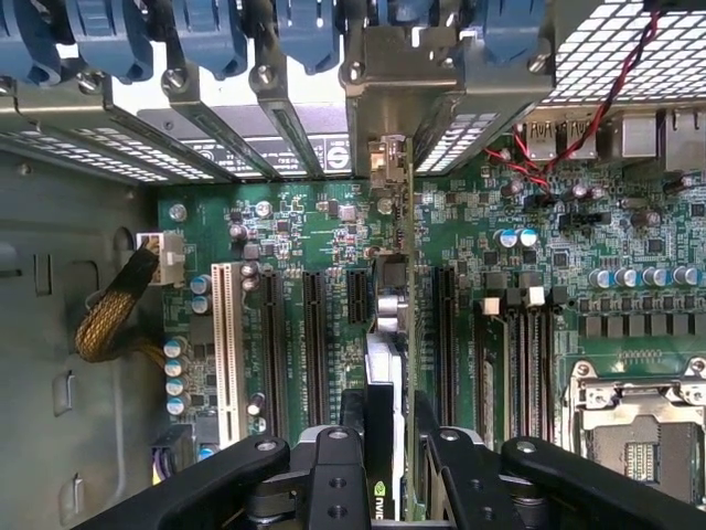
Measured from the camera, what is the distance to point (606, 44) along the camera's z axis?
0.119 meters

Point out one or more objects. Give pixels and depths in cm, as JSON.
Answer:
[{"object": "gpu", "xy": [394, 332], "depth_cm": 15.0}]

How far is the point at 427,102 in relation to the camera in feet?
0.347

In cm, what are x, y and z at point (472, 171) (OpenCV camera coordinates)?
(5.6, -4.6, 20.5)

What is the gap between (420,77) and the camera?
97mm

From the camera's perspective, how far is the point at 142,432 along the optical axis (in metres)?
0.201

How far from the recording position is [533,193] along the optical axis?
0.201 metres

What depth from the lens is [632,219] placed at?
0.205m

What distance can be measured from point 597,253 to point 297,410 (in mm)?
162

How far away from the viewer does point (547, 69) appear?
9.7 centimetres

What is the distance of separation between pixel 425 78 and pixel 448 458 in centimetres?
8.7

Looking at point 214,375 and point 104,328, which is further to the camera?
point 214,375

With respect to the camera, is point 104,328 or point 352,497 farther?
point 104,328

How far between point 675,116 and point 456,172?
0.293 ft

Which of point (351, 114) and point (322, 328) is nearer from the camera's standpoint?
point (351, 114)

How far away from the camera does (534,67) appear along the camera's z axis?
96mm

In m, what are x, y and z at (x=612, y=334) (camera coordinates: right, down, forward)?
(0.121, 0.030, 0.202)

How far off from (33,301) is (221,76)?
0.102 metres
